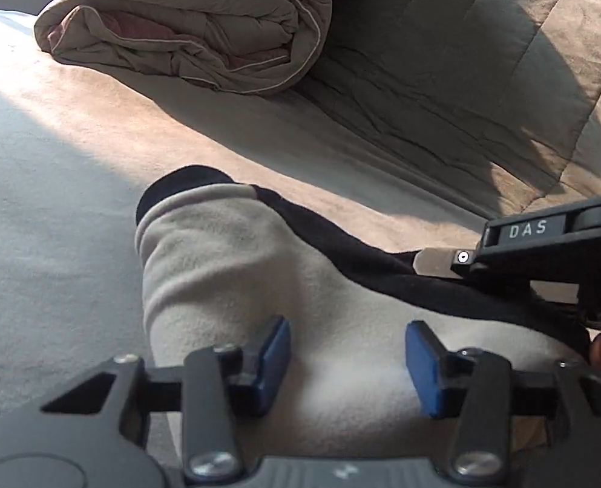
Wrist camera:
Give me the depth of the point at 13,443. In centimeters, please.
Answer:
The camera is 6.0 cm from the point at 13,443.
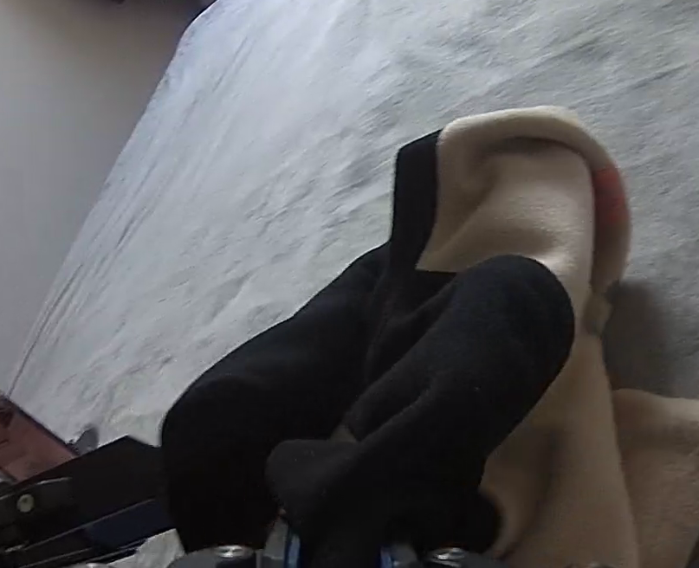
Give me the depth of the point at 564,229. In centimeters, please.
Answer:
The camera is 15.5 cm from the point at 564,229.
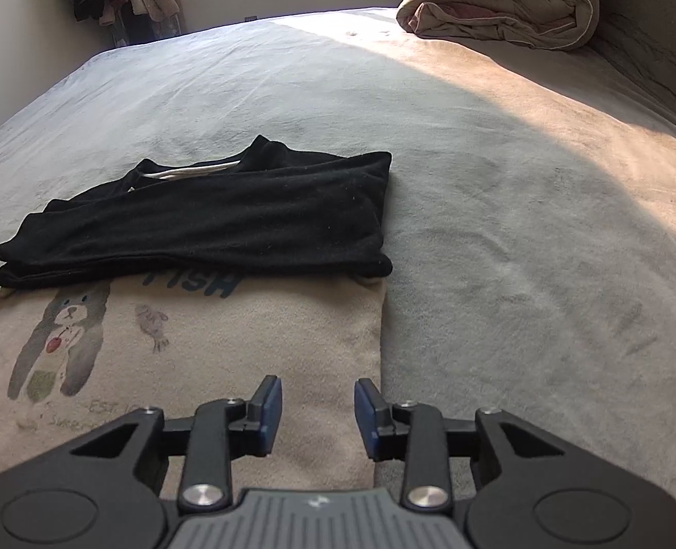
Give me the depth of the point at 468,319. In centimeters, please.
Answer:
The camera is 22.5 cm from the point at 468,319.
